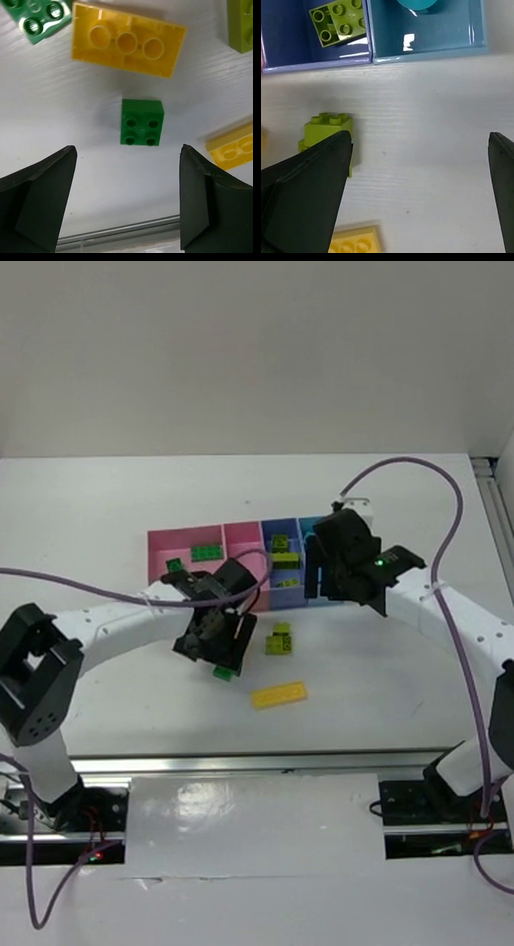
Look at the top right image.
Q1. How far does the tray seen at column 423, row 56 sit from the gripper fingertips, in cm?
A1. approx 6.2 centimeters

